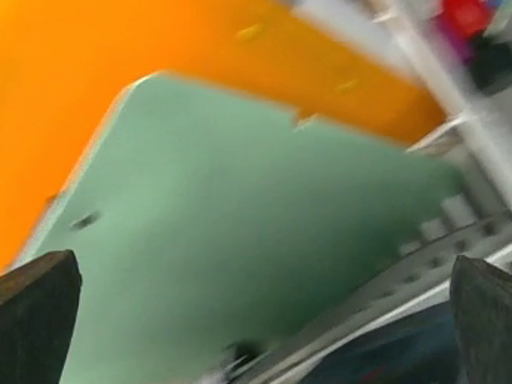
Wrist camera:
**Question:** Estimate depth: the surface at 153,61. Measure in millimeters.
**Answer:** about 309 millimeters

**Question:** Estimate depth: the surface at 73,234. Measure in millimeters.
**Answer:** about 243 millimeters

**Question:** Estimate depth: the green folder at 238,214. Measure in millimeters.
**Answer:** about 305 millimeters

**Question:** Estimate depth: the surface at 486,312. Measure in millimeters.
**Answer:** about 123 millimeters

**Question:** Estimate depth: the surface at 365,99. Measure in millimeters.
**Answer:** about 404 millimeters

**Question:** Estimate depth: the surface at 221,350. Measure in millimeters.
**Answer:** about 432 millimeters

